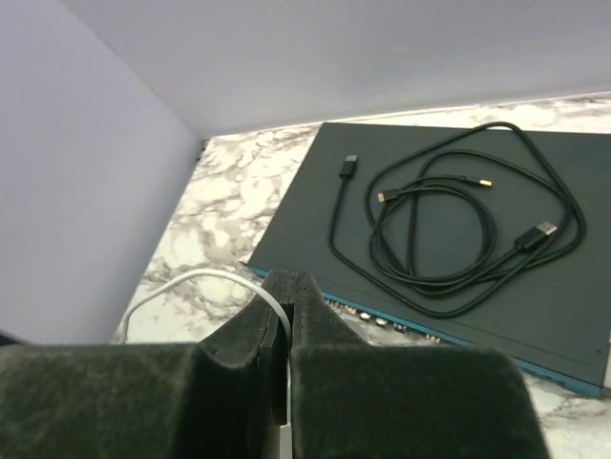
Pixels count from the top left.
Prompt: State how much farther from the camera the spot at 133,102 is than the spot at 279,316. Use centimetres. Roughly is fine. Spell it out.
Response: sixty-seven centimetres

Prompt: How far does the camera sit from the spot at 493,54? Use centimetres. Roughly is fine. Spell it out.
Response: fifty-two centimetres

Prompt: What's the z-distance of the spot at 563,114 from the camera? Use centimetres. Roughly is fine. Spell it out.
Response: fifty-two centimetres

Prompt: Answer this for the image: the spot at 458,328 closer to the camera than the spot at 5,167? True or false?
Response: true

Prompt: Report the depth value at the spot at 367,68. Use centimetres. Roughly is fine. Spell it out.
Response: sixty centimetres

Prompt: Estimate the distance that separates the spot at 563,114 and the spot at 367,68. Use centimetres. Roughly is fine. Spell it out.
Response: twenty-nine centimetres

